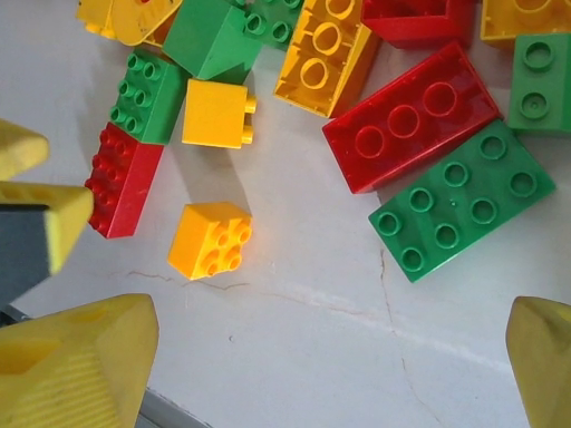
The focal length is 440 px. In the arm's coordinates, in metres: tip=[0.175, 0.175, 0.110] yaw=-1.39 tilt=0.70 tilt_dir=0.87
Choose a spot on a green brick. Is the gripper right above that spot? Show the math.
Green brick: at (463, 200)
Where the gripper would land: (432, 261)
Offset right in the image ~ 0.011 m
Offset up in the image ~ 0.023 m
Image right, in the arm's axes = (cos(yaw), sin(yaw)) = (cos(-1.39), sin(-1.39)) = (0.180, -0.984)
Image up, in the arm's axes = (-sin(yaw), cos(yaw)) = (0.984, 0.180)
Move = offset right * image right + offset up * image up = 0.011 * (0.180, -0.984) + 0.023 * (0.984, 0.180) = (0.025, -0.007) m
New position = tip + move = (0.175, 0.175) + (0.025, -0.007) = (0.200, 0.168) m
Distance to move = sqrt(0.025**2 + (-0.007)**2) = 0.026 m
Lined up (within 0.02 m)? 0.026 >= 0.02, so no
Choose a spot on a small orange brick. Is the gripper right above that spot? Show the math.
Small orange brick: at (210, 240)
Where the gripper would land: (432, 261)
Offset right in the image ~ -0.103 m
Offset up in the image ~ 0.002 m
Image right, in the arm's axes = (cos(yaw), sin(yaw)) = (cos(-1.39), sin(-1.39)) = (0.180, -0.984)
Image up, in the arm's axes = (-sin(yaw), cos(yaw)) = (0.984, 0.180)
Move = offset right * image right + offset up * image up = -0.103 * (0.180, -0.984) + 0.002 * (0.984, 0.180) = (-0.017, 0.102) m
New position = tip + move = (0.175, 0.175) + (-0.017, 0.102) = (0.158, 0.277) m
Distance to move = sqrt((-0.017)**2 + 0.102**2) = 0.103 m
Lined up (within 0.02 m)? 0.103 >= 0.02, so no
